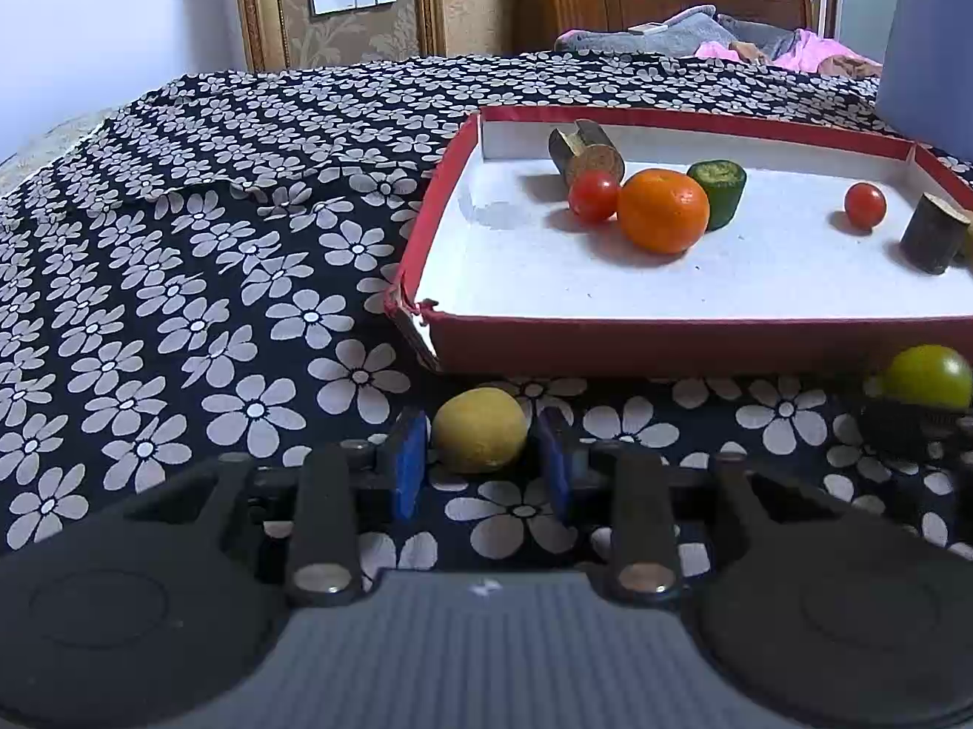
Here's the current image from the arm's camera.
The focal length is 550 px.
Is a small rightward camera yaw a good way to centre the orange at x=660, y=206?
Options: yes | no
yes
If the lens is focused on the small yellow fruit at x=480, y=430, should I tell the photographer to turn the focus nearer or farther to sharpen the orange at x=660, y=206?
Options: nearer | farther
farther
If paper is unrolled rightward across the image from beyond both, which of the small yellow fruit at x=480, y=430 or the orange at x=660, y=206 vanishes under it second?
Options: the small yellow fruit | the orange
the orange
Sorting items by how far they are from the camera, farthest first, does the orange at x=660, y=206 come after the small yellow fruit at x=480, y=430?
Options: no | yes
no
